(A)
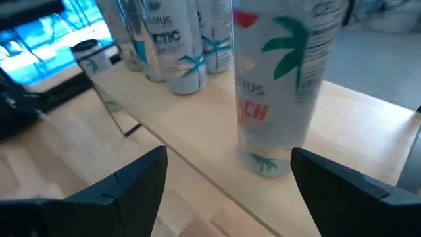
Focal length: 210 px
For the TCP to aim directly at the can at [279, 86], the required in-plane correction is 0.026m right and 0.031m up.
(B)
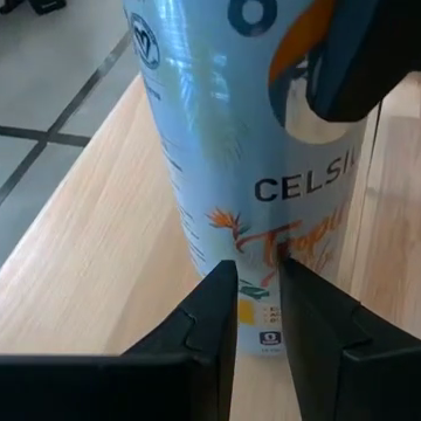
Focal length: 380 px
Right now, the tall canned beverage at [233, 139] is 0.045m from the gripper tips.
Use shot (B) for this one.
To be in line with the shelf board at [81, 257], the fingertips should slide 0.092m left.
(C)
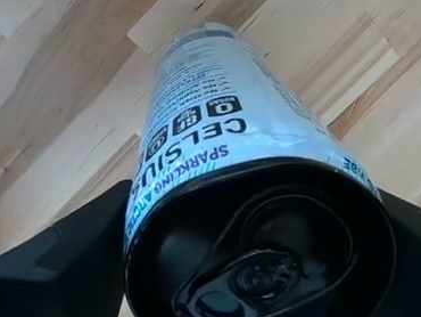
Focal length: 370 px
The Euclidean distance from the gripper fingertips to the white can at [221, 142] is 0.040m.
